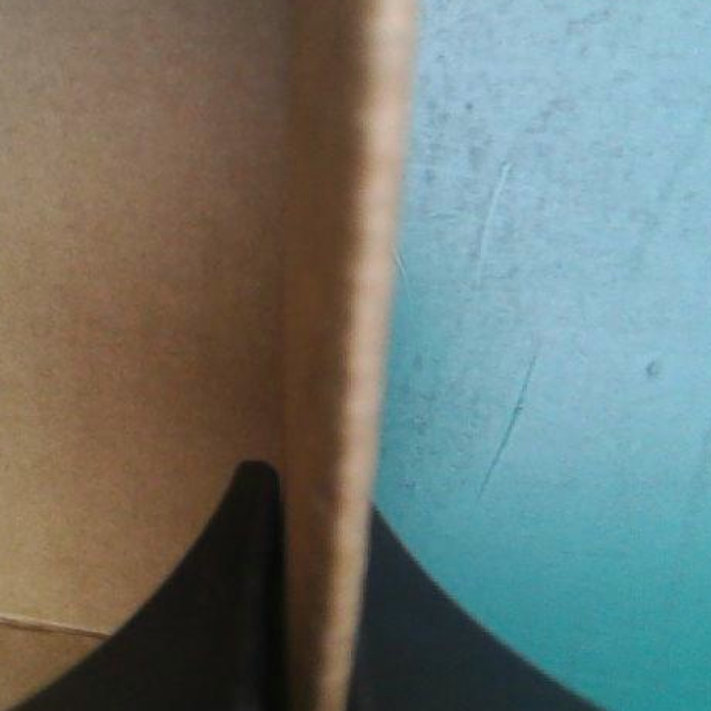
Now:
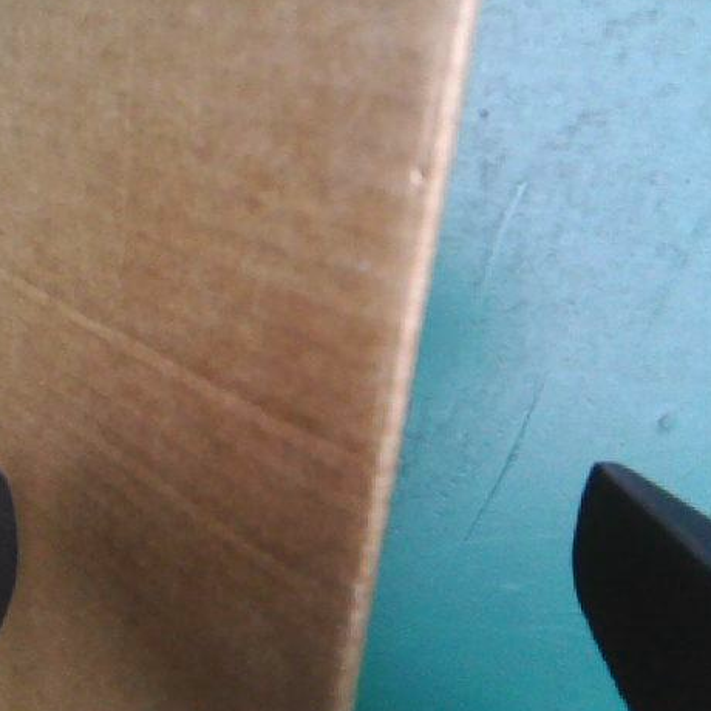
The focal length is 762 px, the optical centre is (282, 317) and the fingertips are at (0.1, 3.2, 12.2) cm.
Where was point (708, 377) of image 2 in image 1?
[687, 326]
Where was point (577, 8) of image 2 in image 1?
[541, 12]
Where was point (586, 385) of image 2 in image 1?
[578, 339]
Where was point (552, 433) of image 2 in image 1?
[552, 385]
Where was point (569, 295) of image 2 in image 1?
[556, 260]
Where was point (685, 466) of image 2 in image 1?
[674, 408]
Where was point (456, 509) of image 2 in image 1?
[471, 462]
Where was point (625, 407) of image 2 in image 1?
[615, 357]
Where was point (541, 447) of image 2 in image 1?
[544, 399]
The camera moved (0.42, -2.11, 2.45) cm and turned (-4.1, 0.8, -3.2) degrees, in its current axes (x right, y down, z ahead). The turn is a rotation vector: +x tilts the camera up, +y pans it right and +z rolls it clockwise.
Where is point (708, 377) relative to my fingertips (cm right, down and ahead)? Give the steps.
Match in image 1: (687, 326)
Lens distortion: small
Without the rotation = (687, 326) rotated by (4.1, -0.8, 3.2) degrees = (674, 294)
Parallax in y = 294 − 377 = -83 px
Pixels from centre = 294 − 317 = -23 px
Depth = (focal length × move down − pixels from centre × move ahead) / parallax = (762 × (-2.11) − (-23) × 2.45) / (-83) = (-1607.82 − (-56.35)) / (-83) = -1551.47 / (-83) = 18.7 cm
Right of the camera ≈ 10.3 cm
Down from the camera ≈ 1.5 cm
From the fingertips = (right, down, depth) − fingertips = (10.3, 1.5, 18.7) − (0.1, 3.2, 12.2) = (10.2, -1.7, 6.5) cm
If I closed now, would that point be between the fingertips? no
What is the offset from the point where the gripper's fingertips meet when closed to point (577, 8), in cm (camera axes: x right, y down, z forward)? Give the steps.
Match in image 1: (541, 12)
Lens distortion: small
Without the rotation = (541, 12) rotated by (4.1, -0.8, 3.2) degrees = (556, -36)
Parallax in y = -36 − 8 = -44 px
Pixels from centre = -36 − 317 = -353 px
Depth = (focal length × move down − pixels from centre × move ahead) / parallax = (762 × (-2.11) − (-353) × 2.45) / (-44) = (-1607.82 − (-864.85)) / (-44) = -742.97 / (-44) = 16.9 cm
Right of the camera = (x − centre x) × depth / focal length = (577 − 282) × 16.9 / 762 = 6.5 cm
Down from the camera = (y − centre y) × depth / focal length = (8 − 317) × 16.9 / 762 = -6.9 cm
From the fingertips = (right, down, depth) − fingertips = (6.5, -6.9, 16.9) − (0.1, 3.2, 12.2) = (6.4, -10.1, 4.7) cm
If I closed now, would that point be between the fingertips? no
